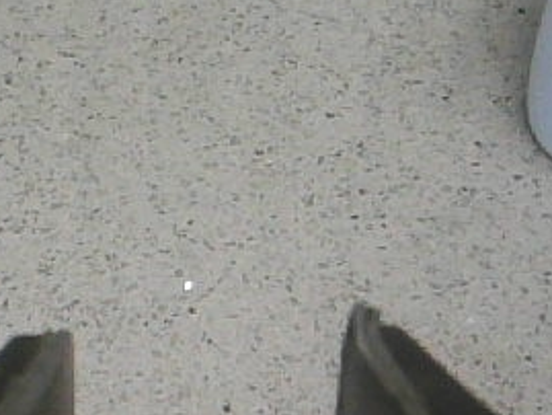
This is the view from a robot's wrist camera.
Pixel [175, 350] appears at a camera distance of 304 millimetres.
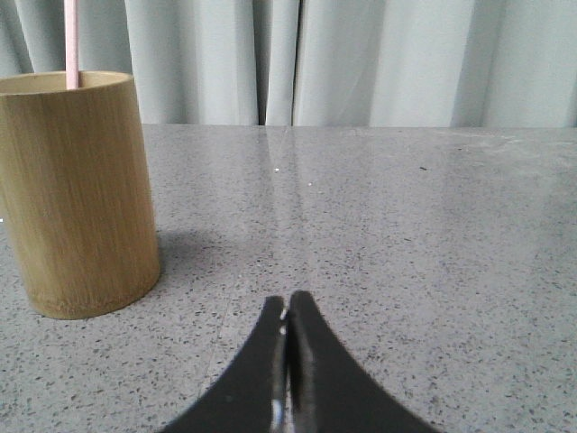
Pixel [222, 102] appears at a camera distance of 674 millimetres.
